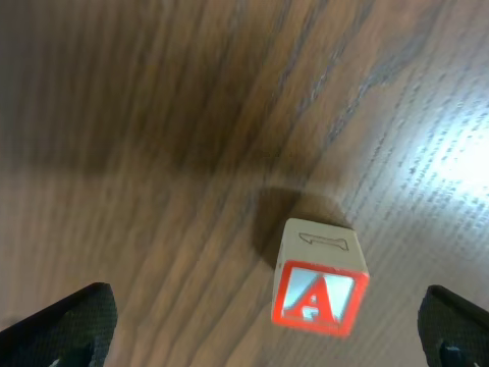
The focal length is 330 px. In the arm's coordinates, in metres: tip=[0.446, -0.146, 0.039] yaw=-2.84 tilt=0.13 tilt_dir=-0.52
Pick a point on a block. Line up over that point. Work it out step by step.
Block: pixel (321, 270)
Where the gripper would land: (272, 223)
Gap right in the picture ≈ 0.018 m
Gap up in the picture ≈ -0.002 m
Picture right, in the arm's axes = (cos(yaw), sin(yaw)) = (cos(-2.84), sin(-2.84)) = (-0.955, -0.297)
Picture up, in the arm's axes = (-sin(yaw), cos(yaw)) = (0.297, -0.955)
Move = gap right · picture right + gap up · picture up = 0.018 · (-0.955, -0.297) + (-0.002) · (0.297, -0.955) = (-0.018, -0.003) m
Target = tip + move = (0.446, -0.146) + (-0.018, -0.003) = (0.428, -0.149) m
Length of the move = √((-0.018)² + (-0.003)²) = 0.018 m
Lined up before the move (within 0.02 m)? 0.018 < 0.02, so yes
